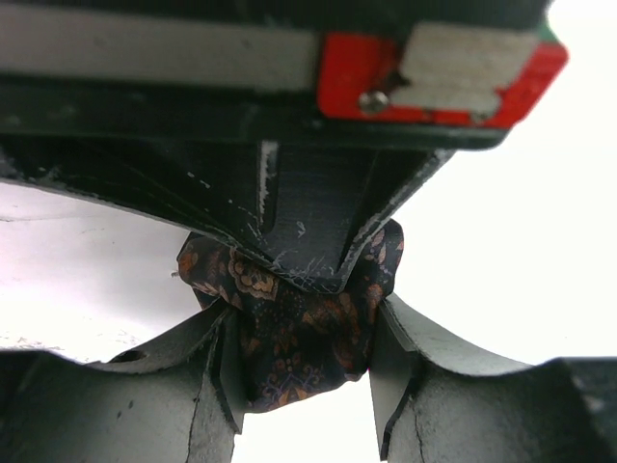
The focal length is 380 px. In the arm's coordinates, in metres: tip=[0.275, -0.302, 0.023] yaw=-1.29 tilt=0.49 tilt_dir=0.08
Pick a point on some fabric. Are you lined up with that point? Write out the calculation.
Fabric: pixel (305, 341)
Going straight down, the gripper lands at: (310, 280)
Offset right in the picture: about -0.005 m
Offset up in the picture: about 0.004 m
Picture right, in the arm's axes = (cos(yaw), sin(yaw)) = (cos(-1.29), sin(-1.29)) = (0.277, -0.961)
Picture up, in the arm's axes = (-sin(yaw), cos(yaw)) = (0.961, 0.277)
Move = offset right * picture right + offset up * picture up = -0.005 * (0.277, -0.961) + 0.004 * (0.961, 0.277) = (0.002, 0.006) m
Goal = tip + move = (0.275, -0.302) + (0.002, 0.006) = (0.277, -0.296) m
Distance to move = sqrt(0.002^2 + 0.006^2) = 0.006 m
Lined up (within 0.02 m)? 0.006 < 0.02, so yes
